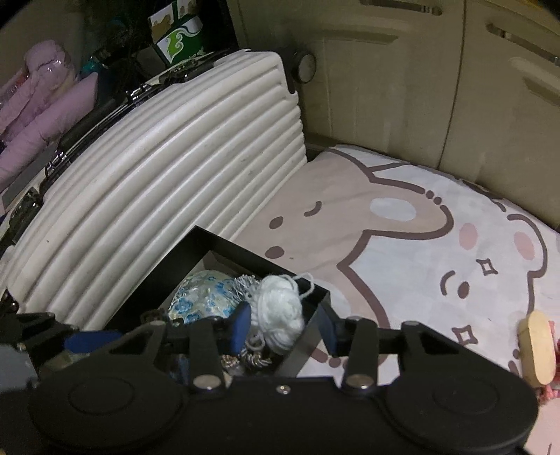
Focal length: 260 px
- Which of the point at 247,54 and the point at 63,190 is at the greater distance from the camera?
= point at 247,54
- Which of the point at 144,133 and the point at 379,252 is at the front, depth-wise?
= point at 144,133
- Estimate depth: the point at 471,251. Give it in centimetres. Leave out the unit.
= 27.4
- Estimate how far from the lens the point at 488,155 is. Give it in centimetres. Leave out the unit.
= 28.6
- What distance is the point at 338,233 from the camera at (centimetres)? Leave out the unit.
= 32.5
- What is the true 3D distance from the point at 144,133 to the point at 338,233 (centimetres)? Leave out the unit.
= 24.8
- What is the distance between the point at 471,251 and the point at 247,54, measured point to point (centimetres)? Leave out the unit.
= 39.6
